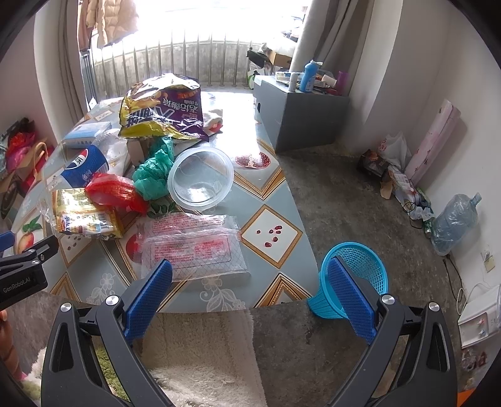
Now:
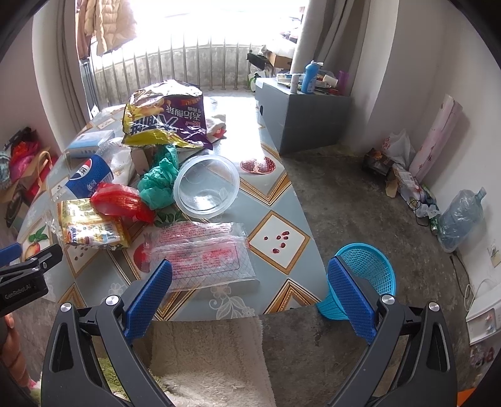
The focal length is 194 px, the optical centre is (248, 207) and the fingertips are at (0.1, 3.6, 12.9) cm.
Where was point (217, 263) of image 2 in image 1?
[208, 255]
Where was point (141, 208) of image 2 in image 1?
[134, 198]
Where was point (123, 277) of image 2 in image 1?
[115, 268]
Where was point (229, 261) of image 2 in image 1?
[221, 253]
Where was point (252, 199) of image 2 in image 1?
[245, 193]
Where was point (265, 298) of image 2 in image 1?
[255, 292]
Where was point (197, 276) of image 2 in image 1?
[189, 267]
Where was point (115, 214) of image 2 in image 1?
[109, 204]
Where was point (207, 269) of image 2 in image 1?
[198, 261]
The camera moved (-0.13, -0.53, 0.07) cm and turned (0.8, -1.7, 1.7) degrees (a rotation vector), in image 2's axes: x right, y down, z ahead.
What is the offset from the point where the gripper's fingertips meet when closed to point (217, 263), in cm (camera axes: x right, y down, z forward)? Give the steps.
Match in image 1: (208, 255)
Lens distortion: small
Corrected for the turn = (208, 255) rotated by (-0.8, 1.7, -1.7) degrees = (215, 259)
Shift in y = 259 - 263 = -4 px, too small to triangulate
Depth ≈ 20.8 cm
Right of the camera ≈ -3.5 cm
Down from the camera ≈ 6.3 cm
Offset = (right, down, depth) - fingertips = (-3.5, 6.3, 20.8) - (0.1, 3.6, 12.9) = (-3.6, 2.7, 7.9) cm
Would the fingertips close on that exact spot? no
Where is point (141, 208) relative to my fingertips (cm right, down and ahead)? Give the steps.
Match in image 1: (134, 198)
Lens distortion: too large to triangulate
Depth ≈ 23.5 cm
Right of the camera ≈ -14.6 cm
Down from the camera ≈ 0.1 cm
Offset = (right, down, depth) - fingertips = (-14.6, 0.1, 23.5) - (0.1, 3.6, 12.9) = (-14.7, -3.5, 10.6) cm
Would the fingertips close on that exact spot? no
